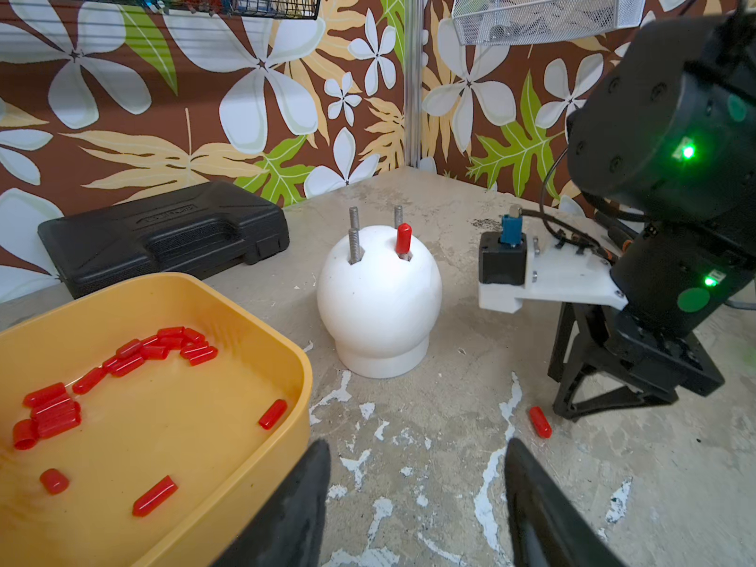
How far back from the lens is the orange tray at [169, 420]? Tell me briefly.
The depth is 10.2 in.
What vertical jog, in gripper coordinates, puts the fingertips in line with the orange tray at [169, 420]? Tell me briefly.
The gripper should go 5.0 in down.
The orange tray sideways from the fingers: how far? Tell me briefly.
Estimate: 8.1 in to the left.
